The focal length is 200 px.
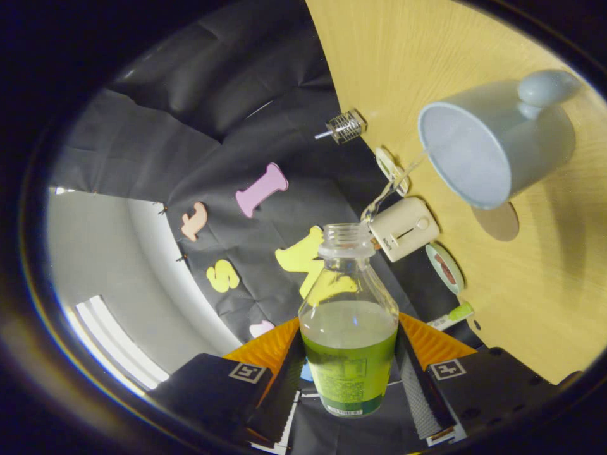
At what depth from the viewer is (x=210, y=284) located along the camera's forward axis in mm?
1176

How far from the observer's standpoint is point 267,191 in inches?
35.40

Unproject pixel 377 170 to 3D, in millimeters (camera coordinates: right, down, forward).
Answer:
(273, -252, 708)

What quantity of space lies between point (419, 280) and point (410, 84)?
77.8 cm

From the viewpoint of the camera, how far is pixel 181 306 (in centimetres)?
146.1

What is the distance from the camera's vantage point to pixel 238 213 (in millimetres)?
992

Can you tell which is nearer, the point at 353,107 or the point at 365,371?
the point at 365,371

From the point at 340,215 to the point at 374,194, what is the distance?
0.16 meters

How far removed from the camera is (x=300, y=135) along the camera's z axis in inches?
31.03

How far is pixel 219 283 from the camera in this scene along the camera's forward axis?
1139 millimetres

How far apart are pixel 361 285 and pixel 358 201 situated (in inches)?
27.62

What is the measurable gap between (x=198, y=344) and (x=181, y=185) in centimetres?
153.2

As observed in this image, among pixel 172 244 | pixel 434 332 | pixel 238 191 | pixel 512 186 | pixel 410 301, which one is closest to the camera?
pixel 512 186

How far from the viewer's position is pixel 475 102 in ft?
0.16

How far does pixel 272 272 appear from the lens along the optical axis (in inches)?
38.70

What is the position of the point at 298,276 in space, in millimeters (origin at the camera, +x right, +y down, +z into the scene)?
(-28, 262, 936)

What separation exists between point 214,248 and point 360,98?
1.08 m

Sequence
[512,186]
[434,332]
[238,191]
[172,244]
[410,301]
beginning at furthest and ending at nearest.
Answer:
[172,244] > [238,191] > [410,301] > [434,332] > [512,186]

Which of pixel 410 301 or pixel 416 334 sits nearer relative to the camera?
pixel 416 334

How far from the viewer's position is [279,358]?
0.08 meters

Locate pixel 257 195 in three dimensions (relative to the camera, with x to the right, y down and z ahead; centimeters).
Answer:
(-21.7, -16.8, 92.4)

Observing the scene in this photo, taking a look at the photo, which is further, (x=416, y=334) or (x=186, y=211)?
(x=186, y=211)

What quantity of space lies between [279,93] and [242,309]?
135.2 centimetres
